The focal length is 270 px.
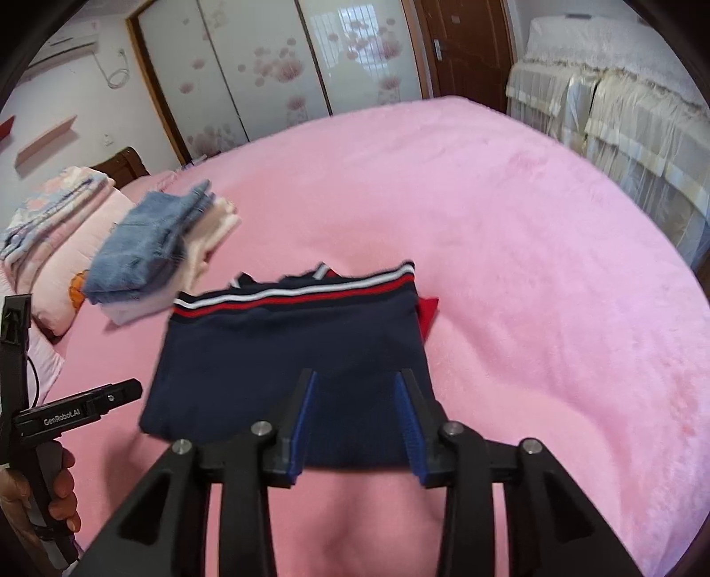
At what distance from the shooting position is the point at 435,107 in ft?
2.921

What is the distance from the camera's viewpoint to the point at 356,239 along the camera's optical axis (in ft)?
1.154

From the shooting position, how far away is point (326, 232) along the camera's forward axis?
383 millimetres

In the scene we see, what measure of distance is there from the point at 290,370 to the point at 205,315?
0.143 metres

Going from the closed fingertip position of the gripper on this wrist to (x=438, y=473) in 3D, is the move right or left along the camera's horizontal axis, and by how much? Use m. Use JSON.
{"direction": "right", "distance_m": 0.022}

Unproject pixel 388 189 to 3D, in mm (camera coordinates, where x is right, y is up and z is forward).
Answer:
(55, 195, 427)

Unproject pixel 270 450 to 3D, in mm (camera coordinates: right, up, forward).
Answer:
(-25, -43, 69)

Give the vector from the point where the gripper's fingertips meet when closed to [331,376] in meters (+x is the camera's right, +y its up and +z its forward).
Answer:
(-0.021, -0.021, 0.087)

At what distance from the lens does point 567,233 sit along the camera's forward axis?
26.3 cm

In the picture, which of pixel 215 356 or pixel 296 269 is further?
pixel 296 269

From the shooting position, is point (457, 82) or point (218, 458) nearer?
point (218, 458)

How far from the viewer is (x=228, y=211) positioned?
0.513 m

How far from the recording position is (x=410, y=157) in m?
0.512

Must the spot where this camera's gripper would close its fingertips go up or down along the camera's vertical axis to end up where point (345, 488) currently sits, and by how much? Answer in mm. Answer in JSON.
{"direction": "down", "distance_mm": 94}

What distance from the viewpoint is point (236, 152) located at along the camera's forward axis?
1.164 m

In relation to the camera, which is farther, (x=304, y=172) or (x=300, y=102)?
(x=300, y=102)

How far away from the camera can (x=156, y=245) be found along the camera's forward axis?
31.9cm

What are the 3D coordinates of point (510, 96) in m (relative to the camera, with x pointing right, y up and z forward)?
(1.012, 1.363, 1.151)

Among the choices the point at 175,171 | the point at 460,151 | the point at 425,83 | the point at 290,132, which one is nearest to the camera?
the point at 460,151

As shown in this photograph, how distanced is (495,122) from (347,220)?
26.70 inches

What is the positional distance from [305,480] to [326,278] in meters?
0.202

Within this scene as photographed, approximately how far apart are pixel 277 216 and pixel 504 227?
0.379m

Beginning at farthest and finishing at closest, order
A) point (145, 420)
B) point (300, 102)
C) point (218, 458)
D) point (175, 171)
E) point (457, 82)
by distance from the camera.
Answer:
point (457, 82), point (300, 102), point (175, 171), point (145, 420), point (218, 458)

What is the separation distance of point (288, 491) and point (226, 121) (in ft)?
7.846

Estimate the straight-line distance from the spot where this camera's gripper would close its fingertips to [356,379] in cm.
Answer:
8.4

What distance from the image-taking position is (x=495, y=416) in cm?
17.3

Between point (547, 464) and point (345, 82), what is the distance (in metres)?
2.157
